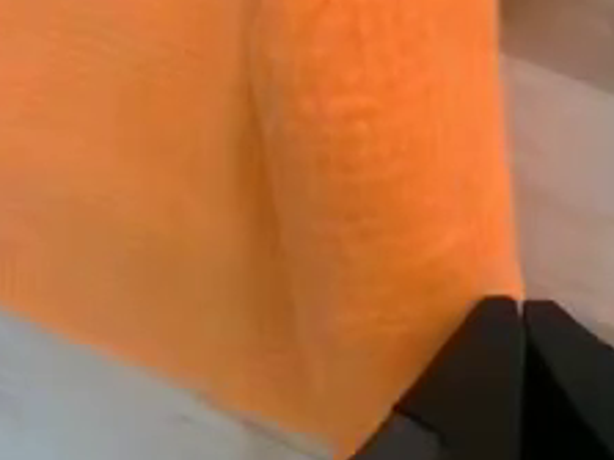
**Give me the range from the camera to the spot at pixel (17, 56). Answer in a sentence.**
In this image, the depth of the spot at pixel (17, 56) is roughly 6.6 inches.

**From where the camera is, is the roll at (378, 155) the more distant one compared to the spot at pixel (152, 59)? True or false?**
false

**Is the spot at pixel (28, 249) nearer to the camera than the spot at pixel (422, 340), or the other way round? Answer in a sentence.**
Of the spot at pixel (422, 340) and the spot at pixel (28, 249), the one in front from the camera's view is the spot at pixel (422, 340).

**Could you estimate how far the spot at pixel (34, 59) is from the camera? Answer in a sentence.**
The camera sees the spot at pixel (34, 59) at a depth of 6.6 inches.

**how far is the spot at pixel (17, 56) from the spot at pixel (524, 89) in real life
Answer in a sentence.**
distance from the spot at pixel (524, 89) to the spot at pixel (17, 56) is roughly 3.7 inches

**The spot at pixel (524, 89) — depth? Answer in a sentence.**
The camera is separated from the spot at pixel (524, 89) by 5.0 inches.

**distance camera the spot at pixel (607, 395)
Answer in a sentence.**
The camera sees the spot at pixel (607, 395) at a depth of 3.0 inches.

